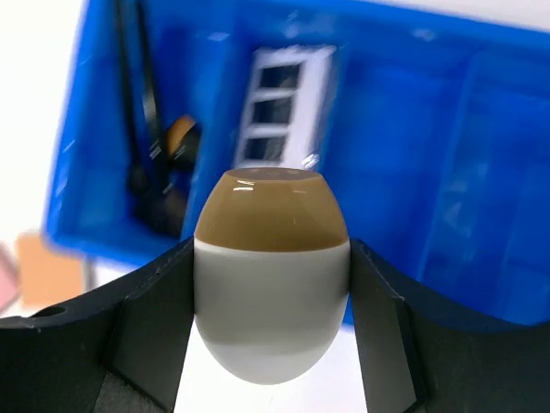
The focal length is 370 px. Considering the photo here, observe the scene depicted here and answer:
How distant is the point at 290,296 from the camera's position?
120 mm

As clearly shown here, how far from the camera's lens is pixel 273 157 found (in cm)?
28.3

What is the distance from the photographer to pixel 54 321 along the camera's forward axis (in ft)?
0.220

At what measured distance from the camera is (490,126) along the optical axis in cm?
27.8

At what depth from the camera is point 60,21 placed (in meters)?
0.328

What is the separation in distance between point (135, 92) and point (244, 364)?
0.225 metres

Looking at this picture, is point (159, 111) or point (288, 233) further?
point (159, 111)

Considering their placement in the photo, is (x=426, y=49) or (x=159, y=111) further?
(x=159, y=111)

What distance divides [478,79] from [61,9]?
0.358m

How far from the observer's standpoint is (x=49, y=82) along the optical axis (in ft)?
1.091

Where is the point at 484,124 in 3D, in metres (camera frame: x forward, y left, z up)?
(0.279, -0.166, 0.065)

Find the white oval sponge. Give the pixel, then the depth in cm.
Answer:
[269, 295], 12.0 cm

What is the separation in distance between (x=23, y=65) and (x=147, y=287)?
34.5 cm

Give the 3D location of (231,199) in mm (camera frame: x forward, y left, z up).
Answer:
(124, 15, 3)

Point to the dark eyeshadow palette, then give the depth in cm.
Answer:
(280, 105), 28.3 cm

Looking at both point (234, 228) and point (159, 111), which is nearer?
point (234, 228)

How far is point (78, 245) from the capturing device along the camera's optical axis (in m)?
0.255

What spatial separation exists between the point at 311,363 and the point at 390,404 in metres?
0.049

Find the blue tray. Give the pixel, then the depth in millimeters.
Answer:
(503, 166), 279 millimeters

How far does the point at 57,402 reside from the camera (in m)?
0.062
